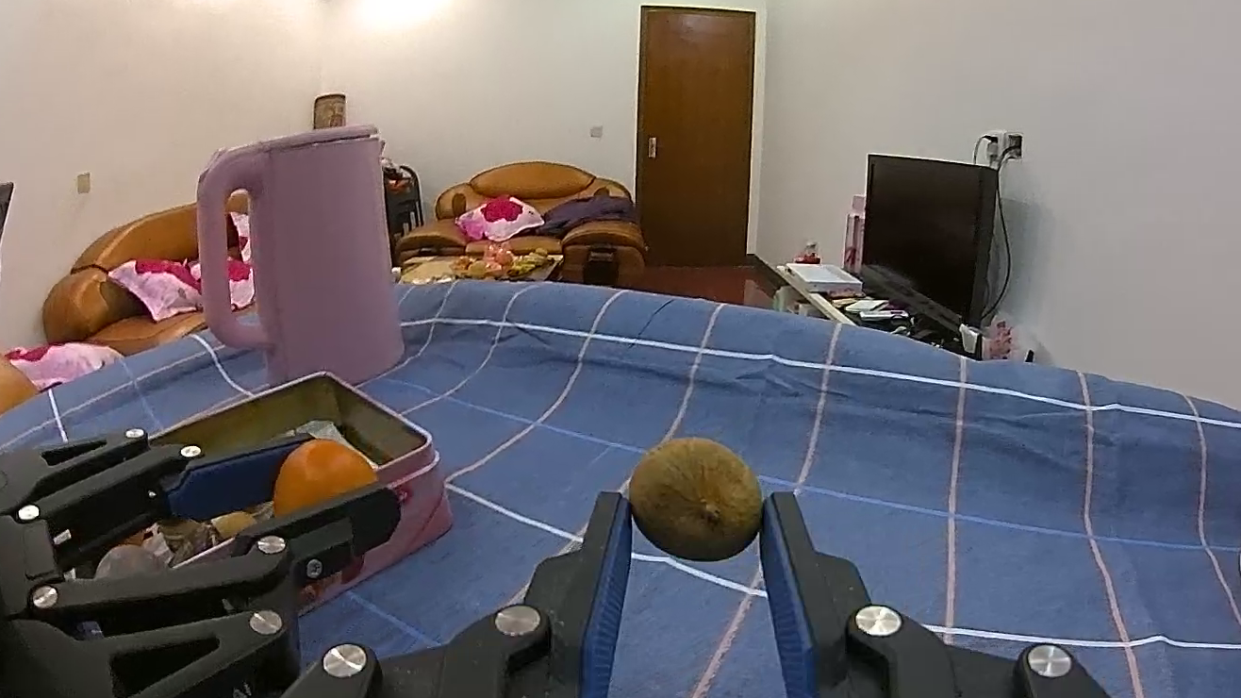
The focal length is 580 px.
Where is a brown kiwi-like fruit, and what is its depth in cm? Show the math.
Position in the image: (696, 501)
Opposite edges: (628, 496), (762, 503)
Size in the image = √((762 - 628)² + (503 - 496)²) = 134 px
True size ≈ 2.8 cm
Distance = focal length × true size / size in the image = 580 × 2.8 / 134 = 12.1 cm
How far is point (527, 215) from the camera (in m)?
3.402
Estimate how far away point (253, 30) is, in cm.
254.2
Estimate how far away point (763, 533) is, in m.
0.113
